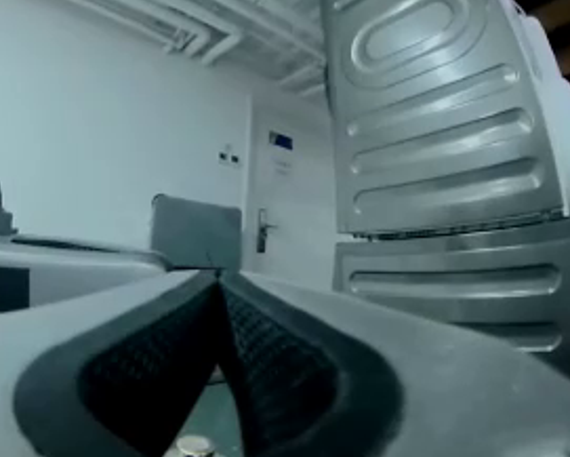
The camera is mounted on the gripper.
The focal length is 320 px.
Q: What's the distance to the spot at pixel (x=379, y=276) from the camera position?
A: About 71.5 centimeters.
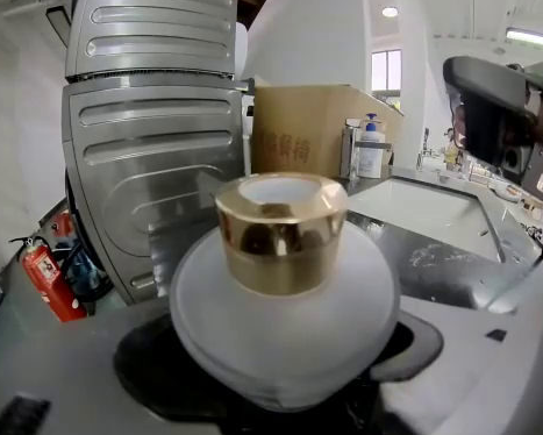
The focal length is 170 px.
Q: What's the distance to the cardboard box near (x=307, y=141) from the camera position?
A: About 57.2 centimeters.
